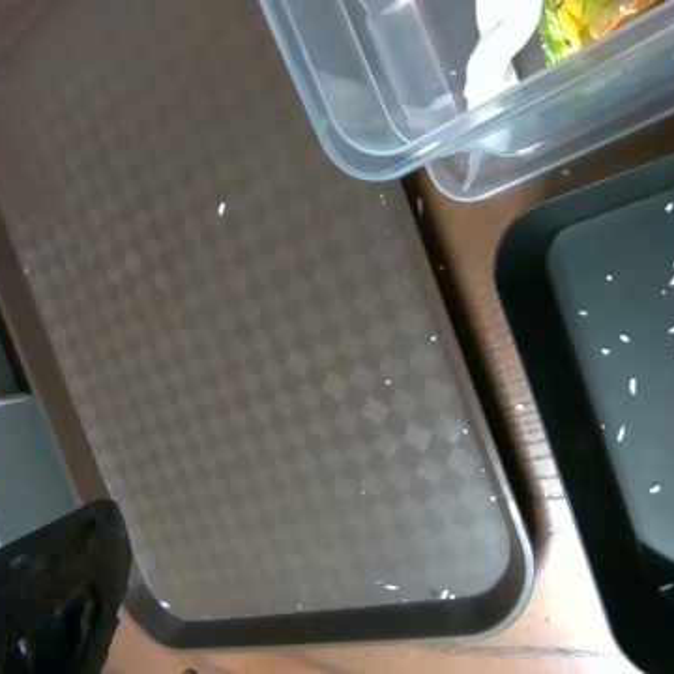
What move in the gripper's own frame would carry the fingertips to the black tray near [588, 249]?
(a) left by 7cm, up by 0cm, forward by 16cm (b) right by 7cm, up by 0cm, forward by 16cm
(b) right by 7cm, up by 0cm, forward by 16cm
